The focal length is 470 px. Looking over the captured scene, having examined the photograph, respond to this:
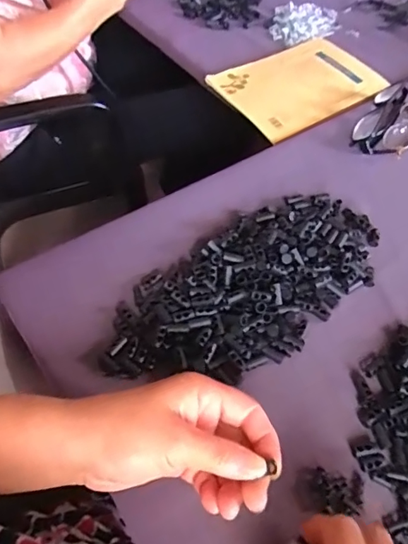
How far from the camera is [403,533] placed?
314 millimetres

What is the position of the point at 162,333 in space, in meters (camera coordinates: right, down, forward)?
(-0.032, 0.048, 0.372)

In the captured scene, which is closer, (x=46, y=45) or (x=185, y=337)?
(x=185, y=337)

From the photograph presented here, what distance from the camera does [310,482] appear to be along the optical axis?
13.15 inches

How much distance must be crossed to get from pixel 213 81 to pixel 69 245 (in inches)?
12.49

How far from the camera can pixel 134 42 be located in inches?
30.72

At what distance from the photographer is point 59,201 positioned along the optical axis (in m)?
0.800

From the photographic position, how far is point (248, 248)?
41.9 cm

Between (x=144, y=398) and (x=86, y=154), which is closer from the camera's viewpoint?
(x=144, y=398)

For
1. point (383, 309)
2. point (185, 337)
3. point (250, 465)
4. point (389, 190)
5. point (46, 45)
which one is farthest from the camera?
point (46, 45)

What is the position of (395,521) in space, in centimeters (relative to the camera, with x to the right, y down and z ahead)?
(12.9, 16.9, 31.8)

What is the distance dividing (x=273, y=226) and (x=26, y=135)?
0.449 m

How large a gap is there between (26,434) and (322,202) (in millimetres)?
343

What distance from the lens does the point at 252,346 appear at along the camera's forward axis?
1.253 feet

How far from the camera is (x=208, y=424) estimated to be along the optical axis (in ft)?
0.979

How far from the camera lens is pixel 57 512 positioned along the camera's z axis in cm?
36.9

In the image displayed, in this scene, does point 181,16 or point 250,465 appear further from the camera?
point 181,16

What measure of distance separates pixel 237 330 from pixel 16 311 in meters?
0.186

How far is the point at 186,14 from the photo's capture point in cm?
74.0

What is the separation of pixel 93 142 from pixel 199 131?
173 mm

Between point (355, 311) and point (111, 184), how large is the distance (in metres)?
0.519

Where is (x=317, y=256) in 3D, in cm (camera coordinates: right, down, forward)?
(10.3, -1.4, 42.8)

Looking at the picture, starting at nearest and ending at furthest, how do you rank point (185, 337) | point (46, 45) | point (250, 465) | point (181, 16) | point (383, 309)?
point (250, 465), point (185, 337), point (383, 309), point (46, 45), point (181, 16)
